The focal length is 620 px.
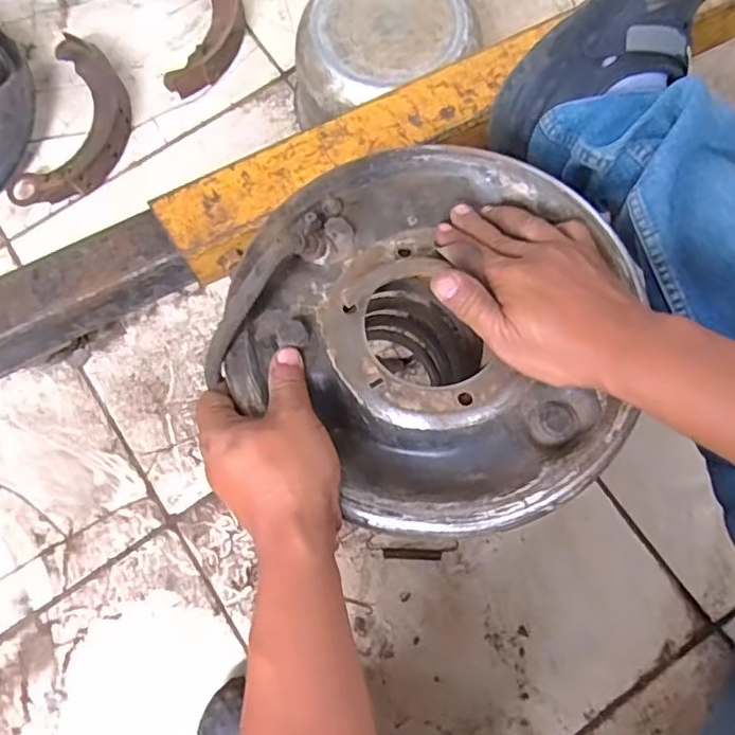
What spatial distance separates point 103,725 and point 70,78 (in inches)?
29.75

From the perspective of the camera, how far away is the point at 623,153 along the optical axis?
0.498 metres

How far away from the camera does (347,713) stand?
274 mm

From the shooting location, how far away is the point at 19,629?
0.652m

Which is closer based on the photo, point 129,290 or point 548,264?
point 548,264

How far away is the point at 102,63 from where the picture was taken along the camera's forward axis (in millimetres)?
768

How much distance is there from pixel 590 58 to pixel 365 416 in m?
0.358

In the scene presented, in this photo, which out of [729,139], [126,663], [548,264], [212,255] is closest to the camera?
[548,264]

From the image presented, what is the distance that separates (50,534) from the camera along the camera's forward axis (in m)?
0.676

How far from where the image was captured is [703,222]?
45.0 centimetres

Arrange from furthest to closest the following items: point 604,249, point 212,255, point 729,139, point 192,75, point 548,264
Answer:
point 192,75 → point 212,255 → point 729,139 → point 604,249 → point 548,264

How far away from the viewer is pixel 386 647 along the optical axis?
0.633 meters

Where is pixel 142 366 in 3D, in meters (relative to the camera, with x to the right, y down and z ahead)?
(-0.258, -0.001, 0.715)

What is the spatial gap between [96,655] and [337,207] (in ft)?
1.733

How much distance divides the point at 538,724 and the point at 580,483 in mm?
378

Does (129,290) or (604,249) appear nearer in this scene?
(604,249)

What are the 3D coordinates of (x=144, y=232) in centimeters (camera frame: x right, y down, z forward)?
(-20.6, -12.5, 57.6)

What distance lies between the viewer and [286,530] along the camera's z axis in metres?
0.316

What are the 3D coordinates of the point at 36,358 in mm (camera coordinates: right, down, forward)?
(-330, -9, 621)

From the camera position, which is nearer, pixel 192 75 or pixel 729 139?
pixel 729 139

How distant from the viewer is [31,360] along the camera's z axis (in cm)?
61.6

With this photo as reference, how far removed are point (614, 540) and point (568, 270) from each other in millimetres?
405

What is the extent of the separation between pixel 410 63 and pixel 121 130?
36.3cm
